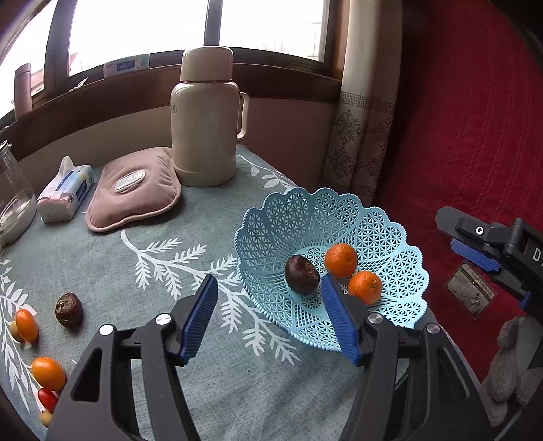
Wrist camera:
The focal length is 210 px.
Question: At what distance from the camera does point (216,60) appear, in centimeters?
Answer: 23.9 cm

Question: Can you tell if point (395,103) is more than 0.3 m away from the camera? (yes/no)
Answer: Yes

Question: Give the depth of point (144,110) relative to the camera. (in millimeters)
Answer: 407 mm

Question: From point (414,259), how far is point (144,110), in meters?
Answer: 0.634 m

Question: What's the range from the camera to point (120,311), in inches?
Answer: 6.5 in

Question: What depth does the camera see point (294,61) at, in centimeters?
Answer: 63.6 cm

